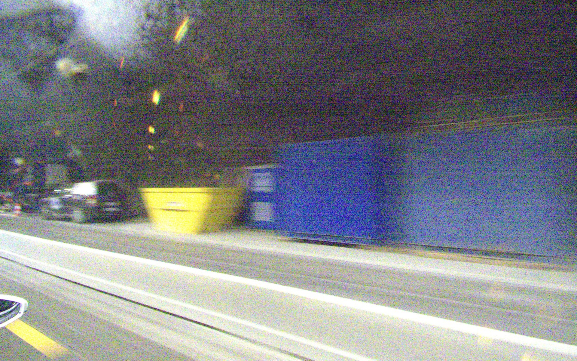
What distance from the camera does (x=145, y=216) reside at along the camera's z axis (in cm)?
1557

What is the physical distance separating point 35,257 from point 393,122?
9.45m

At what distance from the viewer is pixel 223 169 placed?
44.9 ft

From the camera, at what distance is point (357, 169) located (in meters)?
7.34

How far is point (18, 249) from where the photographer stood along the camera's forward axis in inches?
241

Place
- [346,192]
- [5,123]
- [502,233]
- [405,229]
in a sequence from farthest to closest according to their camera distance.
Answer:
[5,123] → [346,192] → [405,229] → [502,233]

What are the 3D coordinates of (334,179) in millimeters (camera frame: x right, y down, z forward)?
(1196, -168, 7672)

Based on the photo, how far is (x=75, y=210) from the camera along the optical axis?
1342 cm

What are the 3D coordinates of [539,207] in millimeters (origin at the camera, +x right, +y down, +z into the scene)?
(4676, 391, 5504)

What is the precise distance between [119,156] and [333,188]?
603 inches

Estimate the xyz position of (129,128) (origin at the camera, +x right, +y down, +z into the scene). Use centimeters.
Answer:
(-855, -295, 1583)

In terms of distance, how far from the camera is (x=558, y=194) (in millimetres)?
5359

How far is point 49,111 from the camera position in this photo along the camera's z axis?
17.8 m

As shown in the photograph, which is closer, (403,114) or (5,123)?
(403,114)

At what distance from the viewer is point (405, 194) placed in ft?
22.1

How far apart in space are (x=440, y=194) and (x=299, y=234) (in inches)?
144

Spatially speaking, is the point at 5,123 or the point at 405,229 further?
the point at 5,123

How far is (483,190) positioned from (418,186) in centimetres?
123

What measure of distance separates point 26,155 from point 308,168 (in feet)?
91.2

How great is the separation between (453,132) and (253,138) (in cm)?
782

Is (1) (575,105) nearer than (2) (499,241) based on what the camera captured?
No

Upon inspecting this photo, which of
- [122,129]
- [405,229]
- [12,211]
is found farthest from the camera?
[12,211]

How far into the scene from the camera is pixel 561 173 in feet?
17.6
